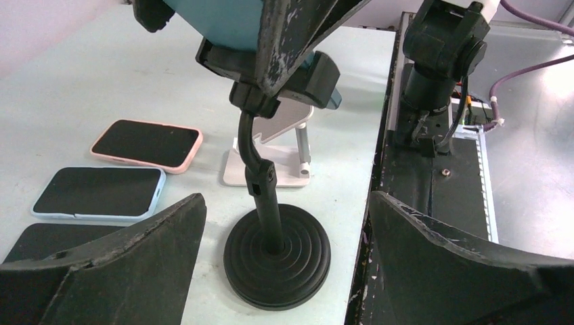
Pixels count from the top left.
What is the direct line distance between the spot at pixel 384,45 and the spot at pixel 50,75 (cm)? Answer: 65.3 cm
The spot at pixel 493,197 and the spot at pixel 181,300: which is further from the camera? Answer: the spot at pixel 493,197
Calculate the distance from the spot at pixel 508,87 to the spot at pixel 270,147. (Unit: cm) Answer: 40.1 cm
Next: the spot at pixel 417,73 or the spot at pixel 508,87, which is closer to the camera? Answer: the spot at pixel 417,73
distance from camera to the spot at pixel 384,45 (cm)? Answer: 57.2 cm
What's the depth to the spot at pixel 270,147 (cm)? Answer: 40.8 cm
